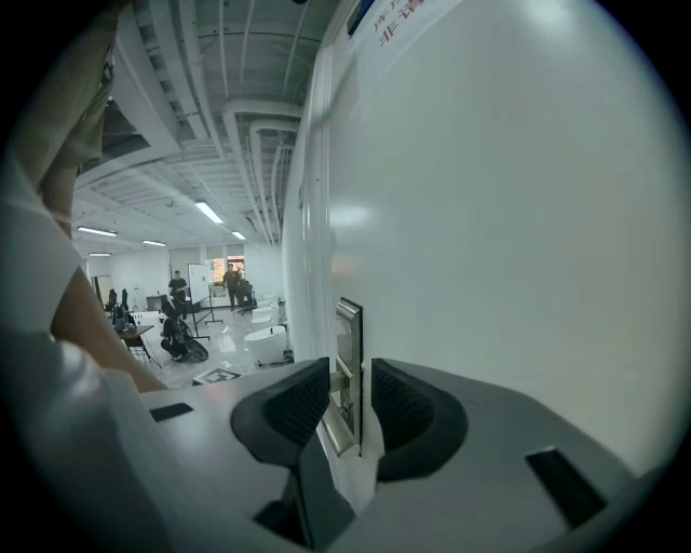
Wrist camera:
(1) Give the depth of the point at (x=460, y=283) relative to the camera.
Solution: 8.5 centimeters
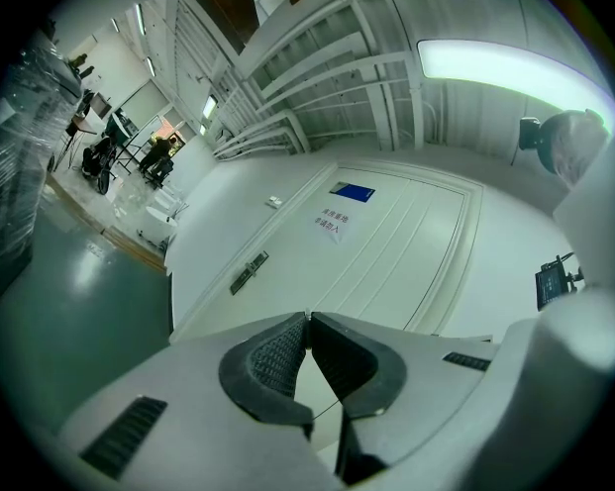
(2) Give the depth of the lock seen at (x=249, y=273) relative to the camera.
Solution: 89.0 centimeters
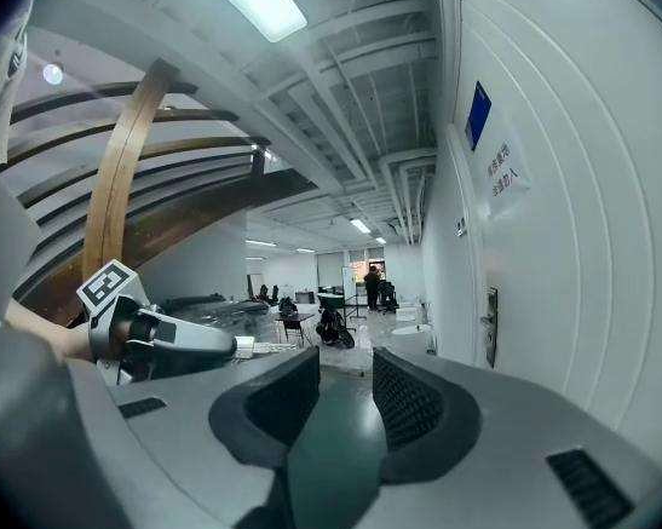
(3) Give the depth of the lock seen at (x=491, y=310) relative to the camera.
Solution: 58.3 centimeters
